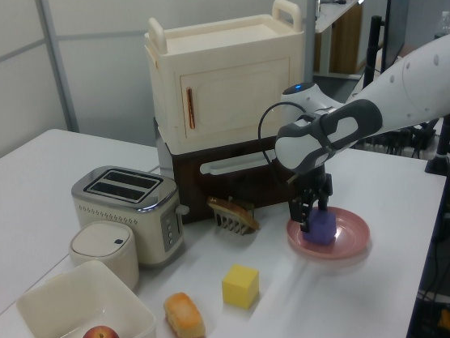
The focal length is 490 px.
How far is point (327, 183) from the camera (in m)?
1.186
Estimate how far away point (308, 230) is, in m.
1.170
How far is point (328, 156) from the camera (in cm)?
95.7
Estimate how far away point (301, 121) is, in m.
0.952
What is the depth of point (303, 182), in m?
1.108
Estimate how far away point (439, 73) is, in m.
0.678
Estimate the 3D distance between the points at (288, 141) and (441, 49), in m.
0.315
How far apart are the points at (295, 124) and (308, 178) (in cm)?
19.4
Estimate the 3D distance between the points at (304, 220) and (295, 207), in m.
0.049
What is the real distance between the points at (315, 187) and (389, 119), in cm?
35.5
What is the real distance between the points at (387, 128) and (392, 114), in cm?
2.8
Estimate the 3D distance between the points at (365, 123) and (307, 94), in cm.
22.9
